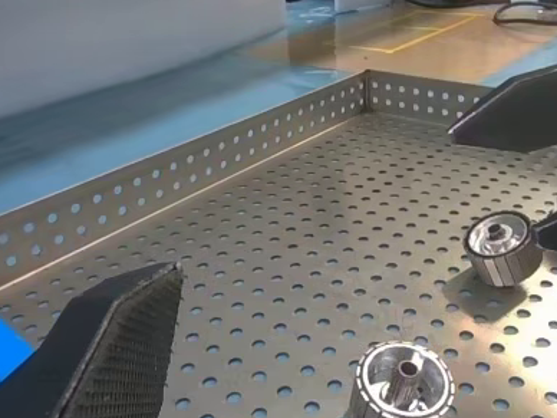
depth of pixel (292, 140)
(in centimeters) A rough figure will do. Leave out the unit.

48

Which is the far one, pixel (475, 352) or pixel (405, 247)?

pixel (405, 247)

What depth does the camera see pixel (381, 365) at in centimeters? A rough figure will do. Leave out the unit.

21

